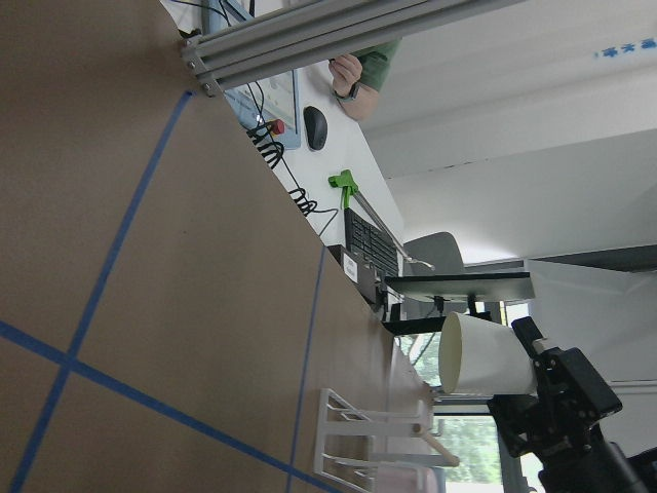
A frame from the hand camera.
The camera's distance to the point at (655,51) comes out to 2.086 m.
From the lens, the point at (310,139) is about 1.152 m away.
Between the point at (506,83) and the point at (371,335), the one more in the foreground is the point at (371,335).
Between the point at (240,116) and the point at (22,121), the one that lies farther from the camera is the point at (240,116).
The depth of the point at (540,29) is 2.458 m.
